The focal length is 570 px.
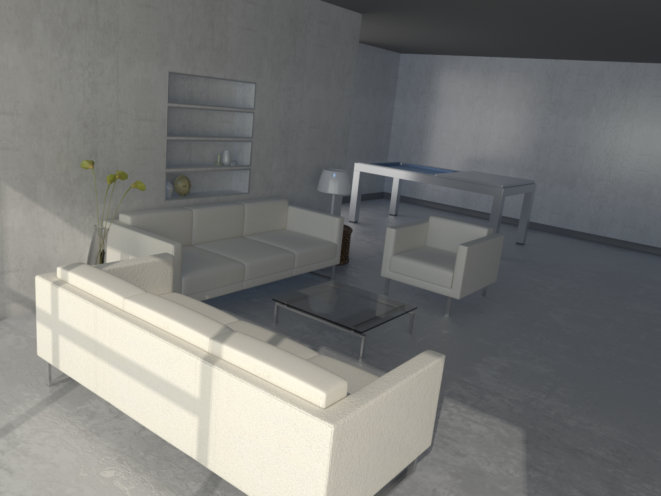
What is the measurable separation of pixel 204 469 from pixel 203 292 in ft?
5.50

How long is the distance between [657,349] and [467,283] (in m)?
1.50

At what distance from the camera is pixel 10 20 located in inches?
133

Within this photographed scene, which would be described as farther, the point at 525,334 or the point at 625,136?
the point at 625,136

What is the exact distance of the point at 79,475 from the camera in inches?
91.9

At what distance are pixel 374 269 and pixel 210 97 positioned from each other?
2.26m

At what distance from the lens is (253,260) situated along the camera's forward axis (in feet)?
14.1

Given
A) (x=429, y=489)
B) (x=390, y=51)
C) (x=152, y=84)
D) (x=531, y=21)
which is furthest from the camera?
(x=390, y=51)

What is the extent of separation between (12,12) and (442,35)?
499cm

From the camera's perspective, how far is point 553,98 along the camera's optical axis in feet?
27.5

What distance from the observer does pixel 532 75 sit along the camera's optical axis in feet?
27.9

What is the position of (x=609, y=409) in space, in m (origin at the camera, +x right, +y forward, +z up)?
(1.63, 3.35, -0.95)

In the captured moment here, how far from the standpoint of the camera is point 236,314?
4.21 m

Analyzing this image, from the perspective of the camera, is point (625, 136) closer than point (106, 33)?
No

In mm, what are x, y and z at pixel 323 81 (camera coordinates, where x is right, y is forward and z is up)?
(-75, 5754, 1671)

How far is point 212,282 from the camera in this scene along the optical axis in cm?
398

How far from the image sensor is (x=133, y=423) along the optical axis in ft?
8.94

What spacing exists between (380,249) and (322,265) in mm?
1690

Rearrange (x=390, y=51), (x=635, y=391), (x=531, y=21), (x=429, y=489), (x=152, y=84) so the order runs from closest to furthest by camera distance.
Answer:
1. (x=429, y=489)
2. (x=635, y=391)
3. (x=152, y=84)
4. (x=531, y=21)
5. (x=390, y=51)

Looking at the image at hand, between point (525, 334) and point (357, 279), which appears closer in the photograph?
point (525, 334)

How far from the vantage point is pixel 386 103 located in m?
9.77

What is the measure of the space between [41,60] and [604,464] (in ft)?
12.8

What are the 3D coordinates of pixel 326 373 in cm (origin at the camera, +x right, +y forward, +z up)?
(-1, 200, -44)
